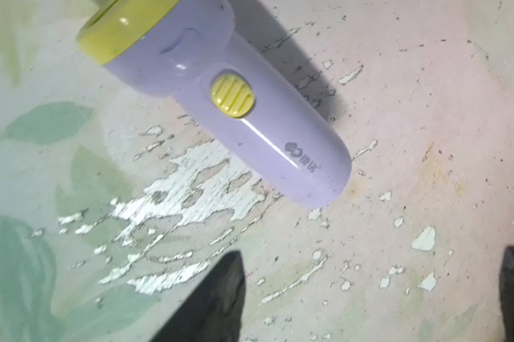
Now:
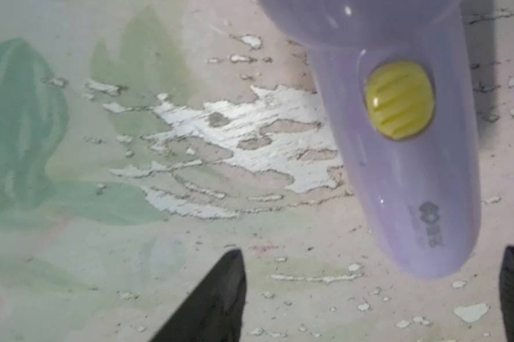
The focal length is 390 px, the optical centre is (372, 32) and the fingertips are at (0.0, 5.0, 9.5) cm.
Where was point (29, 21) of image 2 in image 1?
[4, 199]
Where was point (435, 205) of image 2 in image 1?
[294, 142]
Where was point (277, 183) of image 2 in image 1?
[223, 220]
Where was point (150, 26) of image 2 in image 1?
[85, 158]
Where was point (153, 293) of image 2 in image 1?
out of view
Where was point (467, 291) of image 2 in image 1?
[408, 224]
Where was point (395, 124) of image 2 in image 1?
[236, 106]
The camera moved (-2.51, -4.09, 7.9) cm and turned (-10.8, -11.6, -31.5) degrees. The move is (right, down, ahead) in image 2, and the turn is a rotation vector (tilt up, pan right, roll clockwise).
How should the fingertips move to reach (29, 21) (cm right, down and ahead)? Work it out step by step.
Match in image 1: (4, 199)
Lens distortion: small
Without the rotation = (4, 199) rotated by (10.8, 11.6, 31.5) degrees = (124, -56)
Parallax in x = 124 - 29 = 95 px
Pixels from centre = 124 - 372 = -248 px
Depth = (focal length * move right - pixels from centre * move ahead) / parallax = (390 * (-2.51) - (-248) * 7.9) / 95 = (-978.9 - (-1959.2)) / 95 = 980.3 / 95 = 10.3 cm
Right of the camera = (x - centre x) * depth / focal length = (29 - 372) * 10.3 / 390 = -9.1 cm
Down from the camera = (y - centre y) * depth / focal length = (21 - 32) * 10.3 / 390 = -0.3 cm
From the fingertips = (right, down, depth) - fingertips = (-9.1, -0.3, 10.3) - (0.0, 5.0, 9.5) = (-9.1, -5.3, 0.8) cm
Between the fingers? no
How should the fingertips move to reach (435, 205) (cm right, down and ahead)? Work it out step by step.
Match in image 1: (294, 142)
Lens distortion: small
Without the rotation = (294, 142) rotated by (10.8, 11.6, 31.5) degrees = (347, 34)
Parallax in y = 34 - 205 = -171 px
Pixels from centre = 34 - 32 = 2 px
Depth = (focal length * move down - pixels from centre * move ahead) / parallax = (390 * (-4.09) - 2 * 7.9) / (-171) = (-1595.1 - 15.8) / (-171) = -1610.9 / (-171) = 9.4 cm
Right of the camera ≈ 1.5 cm
Down from the camera ≈ 3.9 cm
From the fingertips = (right, down, depth) - fingertips = (1.5, 3.9, 9.4) - (0.0, 5.0, 9.5) = (1.5, -1.1, -0.1) cm
Between the fingers? maybe
